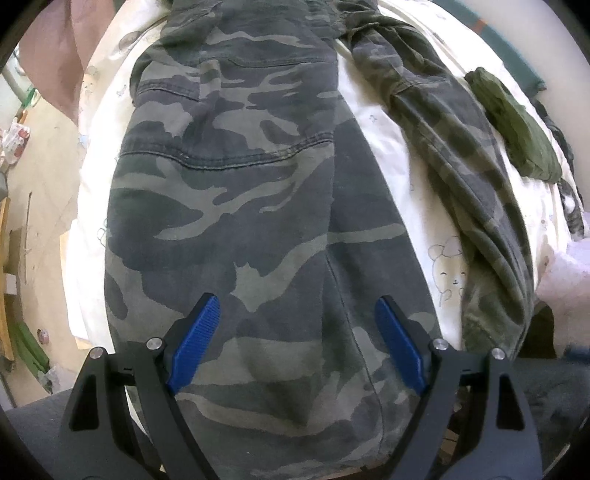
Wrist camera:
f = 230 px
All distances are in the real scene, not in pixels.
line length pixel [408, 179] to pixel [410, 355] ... 6.5 inches.
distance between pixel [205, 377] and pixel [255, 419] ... 1.7 inches.
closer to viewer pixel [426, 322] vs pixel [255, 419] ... Pixel [255, 419].
